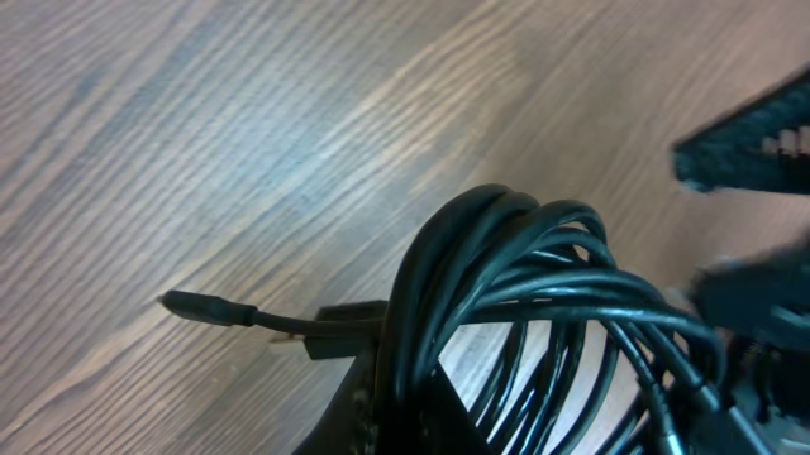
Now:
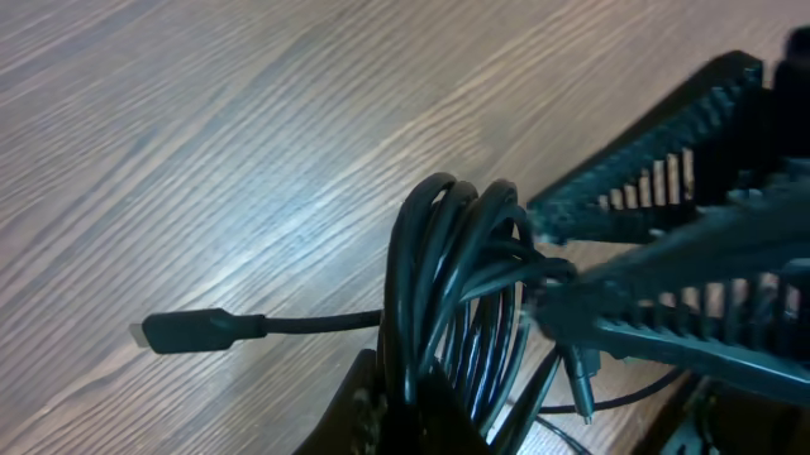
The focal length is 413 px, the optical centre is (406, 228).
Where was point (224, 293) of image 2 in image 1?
[218, 272]
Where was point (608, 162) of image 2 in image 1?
moved
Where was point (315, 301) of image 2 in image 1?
[330, 273]
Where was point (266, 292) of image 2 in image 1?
[269, 267]
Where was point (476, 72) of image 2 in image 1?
out of view
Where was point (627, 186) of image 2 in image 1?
moved
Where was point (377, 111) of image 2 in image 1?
[389, 32]
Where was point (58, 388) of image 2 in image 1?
[28, 398]
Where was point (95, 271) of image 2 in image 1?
[52, 255]
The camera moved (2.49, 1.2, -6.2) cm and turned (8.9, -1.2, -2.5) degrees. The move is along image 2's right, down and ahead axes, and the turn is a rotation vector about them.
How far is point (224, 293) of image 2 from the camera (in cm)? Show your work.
Match in image 1: (218, 272)
Lens distortion: small
With the camera's turn undone = (218, 272) rotated by (-8.9, 1.2, 2.5) degrees = (220, 329)
Parallax in y = 329 - 293 = 36 px
Pixels from centre = 329 - 228 = 101 px
Depth = (focal length * move down - pixels from centre * move ahead) / parallax = (413 * 1.2 - 101 * (-6.2)) / 36 = (495.6 - (-626.2)) / 36 = 1121.8 / 36 = 31.2 cm
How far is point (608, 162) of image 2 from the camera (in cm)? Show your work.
Match in image 1: it moved, so can't triangulate
Depth ≈ 13.3 cm
